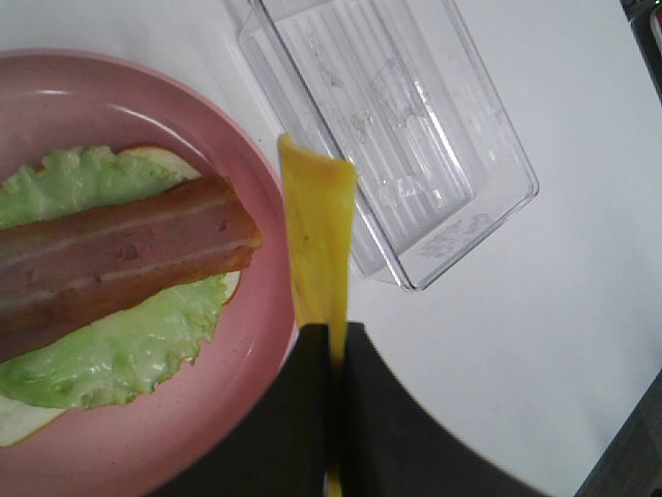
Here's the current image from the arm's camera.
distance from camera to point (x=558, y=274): 42.9 centimetres
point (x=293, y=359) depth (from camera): 9.8 centimetres
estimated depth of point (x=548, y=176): 43.4 centimetres
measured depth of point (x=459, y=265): 37.7 centimetres
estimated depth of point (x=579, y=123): 46.1 centimetres
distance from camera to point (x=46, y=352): 21.6 centimetres
